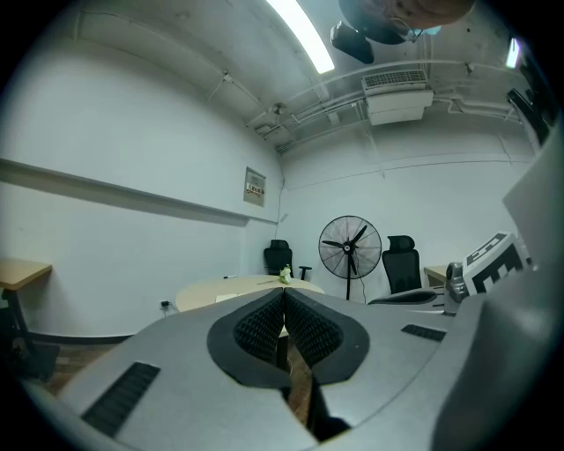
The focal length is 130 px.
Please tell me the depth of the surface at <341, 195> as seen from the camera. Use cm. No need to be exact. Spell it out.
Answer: Two hundred nine centimetres.
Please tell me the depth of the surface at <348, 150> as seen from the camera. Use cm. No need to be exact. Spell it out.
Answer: Two hundred seven centimetres.
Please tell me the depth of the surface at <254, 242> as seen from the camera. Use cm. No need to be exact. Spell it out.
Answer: Two hundred nine centimetres.
